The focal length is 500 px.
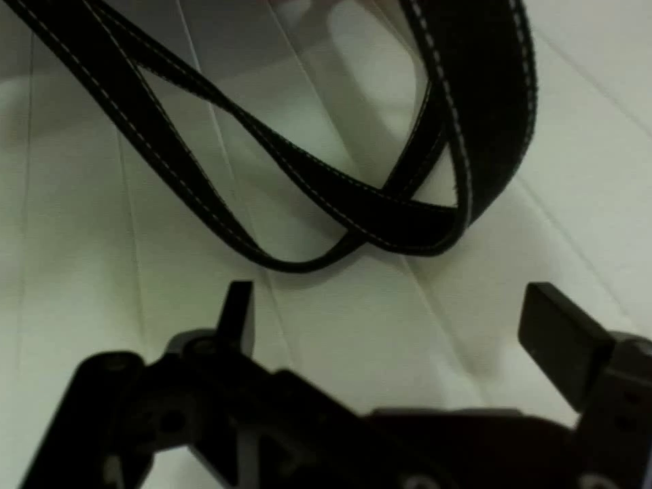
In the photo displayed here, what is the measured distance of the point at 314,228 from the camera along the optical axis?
1.061 ft

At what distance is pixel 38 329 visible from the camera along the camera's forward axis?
31.6cm

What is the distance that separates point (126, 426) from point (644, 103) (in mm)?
363

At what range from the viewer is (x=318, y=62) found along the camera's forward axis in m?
0.415

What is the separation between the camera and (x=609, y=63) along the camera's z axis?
0.358 meters

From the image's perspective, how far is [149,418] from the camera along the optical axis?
108mm

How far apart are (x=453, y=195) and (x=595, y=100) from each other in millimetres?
119

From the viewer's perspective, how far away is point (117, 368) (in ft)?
0.334

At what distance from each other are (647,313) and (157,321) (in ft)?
0.888

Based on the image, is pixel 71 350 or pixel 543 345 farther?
pixel 71 350

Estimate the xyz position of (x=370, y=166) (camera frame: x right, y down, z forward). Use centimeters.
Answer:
(3.0, -5.4, 34.3)

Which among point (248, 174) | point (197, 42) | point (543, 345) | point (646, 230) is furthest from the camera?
point (197, 42)

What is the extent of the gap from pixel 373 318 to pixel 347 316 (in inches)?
0.58

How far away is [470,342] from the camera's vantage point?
26.7 centimetres

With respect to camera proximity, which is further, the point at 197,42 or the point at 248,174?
the point at 197,42

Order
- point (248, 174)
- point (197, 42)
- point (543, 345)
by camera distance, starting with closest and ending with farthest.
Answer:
point (543, 345) → point (248, 174) → point (197, 42)

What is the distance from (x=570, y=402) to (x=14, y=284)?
0.349 meters

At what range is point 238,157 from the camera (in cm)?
37.1

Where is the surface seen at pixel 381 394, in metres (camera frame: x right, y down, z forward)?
(0.028, 0.078, 0.260)

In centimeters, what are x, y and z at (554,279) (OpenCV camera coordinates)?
(12.2, 1.9, 27.8)

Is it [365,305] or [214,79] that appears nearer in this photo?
[365,305]

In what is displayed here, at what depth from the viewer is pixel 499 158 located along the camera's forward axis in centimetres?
17.5

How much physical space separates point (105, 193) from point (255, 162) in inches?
4.73
